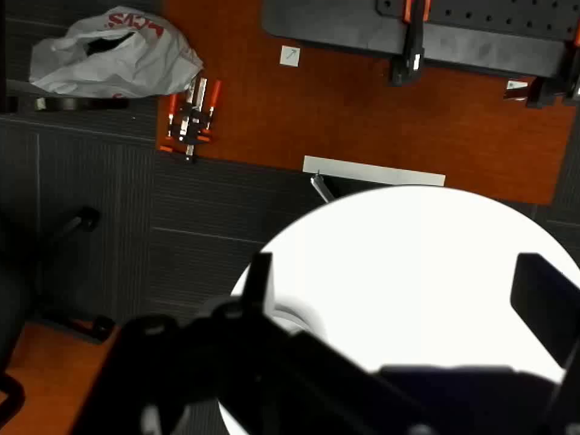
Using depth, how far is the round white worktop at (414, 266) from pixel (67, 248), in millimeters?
1206 millimeters
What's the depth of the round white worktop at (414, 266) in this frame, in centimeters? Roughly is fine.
64 centimeters
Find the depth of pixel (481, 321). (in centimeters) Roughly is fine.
66 centimeters
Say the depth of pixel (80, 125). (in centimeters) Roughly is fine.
135 centimeters
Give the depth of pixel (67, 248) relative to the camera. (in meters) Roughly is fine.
1.45 meters
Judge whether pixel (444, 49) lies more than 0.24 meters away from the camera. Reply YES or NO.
YES
